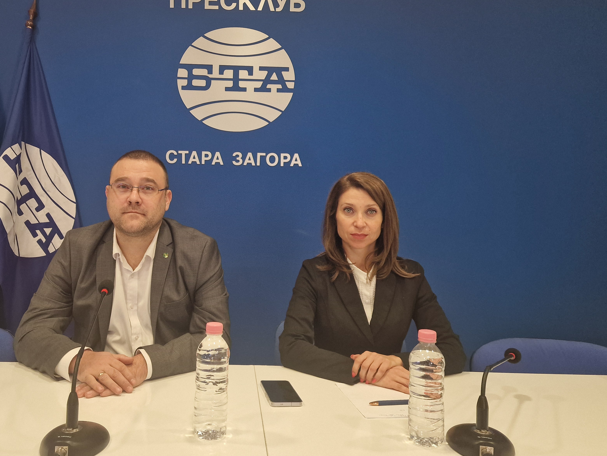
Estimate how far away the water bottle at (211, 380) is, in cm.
98.4
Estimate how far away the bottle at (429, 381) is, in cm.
97.5
